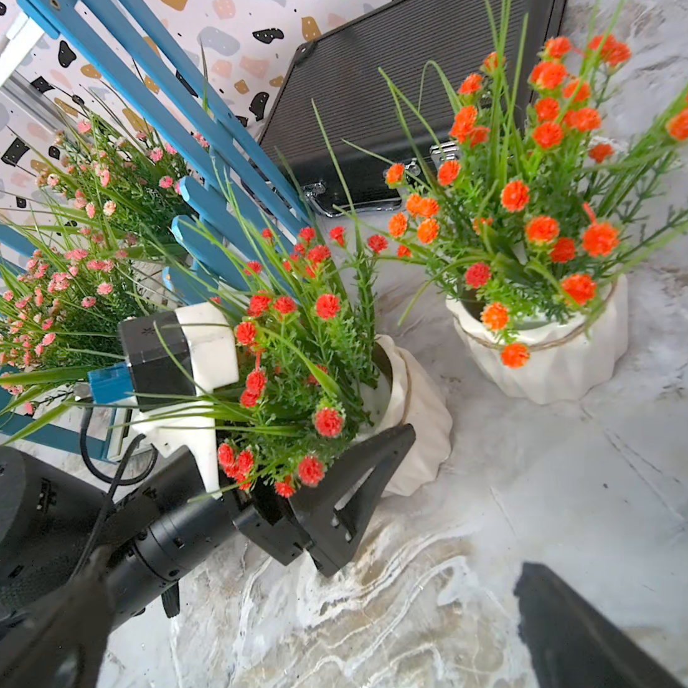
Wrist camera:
Q: how far left or right do the fingers have to go to be in line with the neighbour pot at (576, 353)
No need to be exact.
A: The off-center distance of the neighbour pot at (576, 353) from the gripper centerline is 131 mm to the right.
Q: Forward distance along the gripper's pointing direction, fingertips to the neighbour pot at (576, 353)? No need to be exact.
A: The fingertips would draw even with the neighbour pot at (576, 353) after a forward move of 129 mm.
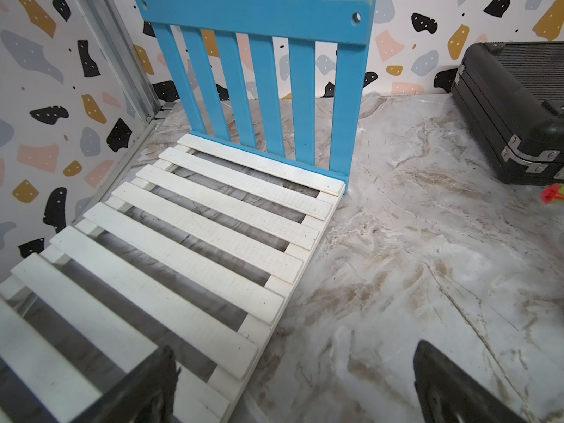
Q: how far left or right do the fingers have to go to be in line with the black briefcase
No need to be exact.
A: The off-center distance of the black briefcase from the gripper centerline is 229 mm to the right.
Q: Forward distance along the gripper's pointing direction, fingertips to the black briefcase? No need to be exact.
A: The fingertips would draw even with the black briefcase after a forward move of 176 mm.
